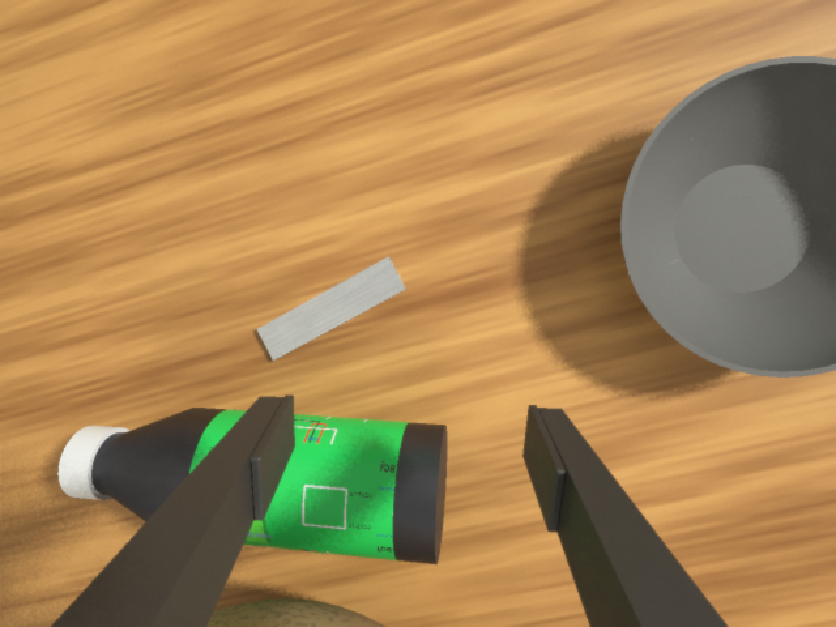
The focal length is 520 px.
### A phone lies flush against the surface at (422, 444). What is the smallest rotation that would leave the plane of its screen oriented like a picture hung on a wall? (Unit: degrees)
Approx. 29 deg.

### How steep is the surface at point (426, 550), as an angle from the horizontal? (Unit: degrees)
Approx. 29 deg.

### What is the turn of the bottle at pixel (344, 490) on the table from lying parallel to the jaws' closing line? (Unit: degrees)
Approx. 0 deg.

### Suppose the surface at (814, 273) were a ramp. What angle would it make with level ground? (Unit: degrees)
Approx. 36 deg.

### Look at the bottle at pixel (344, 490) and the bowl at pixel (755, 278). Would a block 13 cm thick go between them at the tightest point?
No.

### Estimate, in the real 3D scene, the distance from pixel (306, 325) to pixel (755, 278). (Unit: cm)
Approx. 19 cm.

